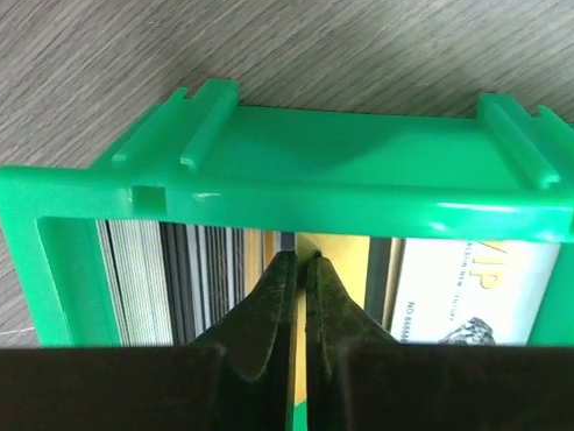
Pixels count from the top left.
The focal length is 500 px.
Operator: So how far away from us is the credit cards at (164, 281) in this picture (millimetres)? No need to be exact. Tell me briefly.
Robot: Approximately 169 millimetres.
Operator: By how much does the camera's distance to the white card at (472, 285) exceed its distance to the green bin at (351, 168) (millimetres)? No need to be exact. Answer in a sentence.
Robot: That's about 61 millimetres.
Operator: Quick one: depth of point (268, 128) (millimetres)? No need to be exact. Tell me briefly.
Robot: Somewhere near 146 millimetres.
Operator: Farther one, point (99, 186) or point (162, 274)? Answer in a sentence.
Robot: That's point (162, 274).
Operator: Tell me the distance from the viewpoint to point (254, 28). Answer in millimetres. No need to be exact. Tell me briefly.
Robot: 160 millimetres or so.
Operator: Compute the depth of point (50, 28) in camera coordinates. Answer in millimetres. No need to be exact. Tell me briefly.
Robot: Maybe 167 millimetres.
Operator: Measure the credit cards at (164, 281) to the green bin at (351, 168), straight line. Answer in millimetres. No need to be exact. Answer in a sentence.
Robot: It comes to 83 millimetres.
